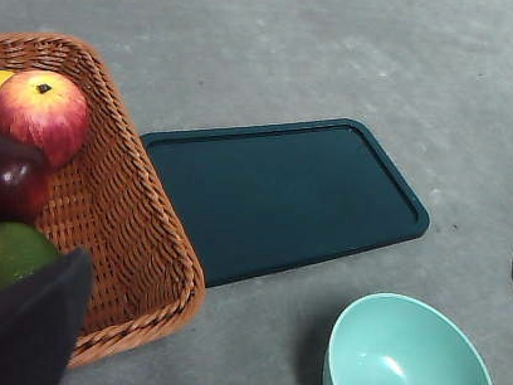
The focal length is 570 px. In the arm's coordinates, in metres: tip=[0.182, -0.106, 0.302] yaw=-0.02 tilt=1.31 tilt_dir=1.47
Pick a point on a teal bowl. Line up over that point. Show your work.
Teal bowl: pixel (400, 365)
Spot straight below the gripper: below the picture
Gap right in the picture ≈ 0.157 m
Gap up in the picture ≈ 0.159 m
Picture right, in the arm's axes = (cos(yaw), sin(yaw)) = (cos(-0.02), sin(-0.02)) = (1.000, -0.020)
Picture up, in the arm's axes = (-sin(yaw), cos(yaw)) = (0.020, 1.000)
Move = gap right · picture right + gap up · picture up = 0.157 · (1.000, -0.020) + 0.159 · (0.020, 1.000) = (0.160, 0.156) m
Goal = tip + move = (0.182, -0.106) + (0.160, 0.156) = (0.342, 0.050) m
Length of the move = √(0.160² + 0.156²) = 0.223 m
Lined up before moving (within 0.02 m)? 0.223 ≥ 0.02, so no
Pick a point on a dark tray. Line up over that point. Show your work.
Dark tray: pixel (268, 198)
Spot straight below the gripper: below the picture
Gap right in the picture ≈ 0.046 m
Gap up in the picture ≈ 0.303 m
Picture right, in the arm's axes = (cos(yaw), sin(yaw)) = (cos(-0.02), sin(-0.02)) = (1.000, -0.020)
Picture up, in the arm's axes = (-sin(yaw), cos(yaw)) = (0.020, 1.000)
Move = gap right · picture right + gap up · picture up = 0.046 · (1.000, -0.020) + 0.303 · (0.020, 1.000) = (0.052, 0.302) m
Goal = tip + move = (0.182, -0.106) + (0.052, 0.302) = (0.234, 0.196) m
Length of the move = √(0.052² + 0.302²) = 0.306 m
Lined up before moving (within 0.02 m)? 0.306 ≥ 0.02, so no
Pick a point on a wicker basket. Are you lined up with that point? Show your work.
Wicker basket: pixel (110, 205)
Spot straight below the gripper: below the picture
Gap right in the picture ≈ -0.081 m
Gap up in the picture ≈ 0.230 m
Picture right, in the arm's axes = (cos(yaw), sin(yaw)) = (cos(-0.02), sin(-0.02)) = (1.000, -0.020)
Picture up, in the arm's axes = (-sin(yaw), cos(yaw)) = (0.020, 1.000)
Move = gap right · picture right + gap up · picture up = -0.081 · (1.000, -0.020) + 0.230 · (0.020, 1.000) = (-0.076, 0.232) m
Goal = tip + move = (0.182, -0.106) + (-0.076, 0.232) = (0.106, 0.126) m
Length of the move = √((-0.076)² + 0.232²) = 0.244 m
Lined up (within 0.02 m)? 0.244 ≥ 0.02, so no
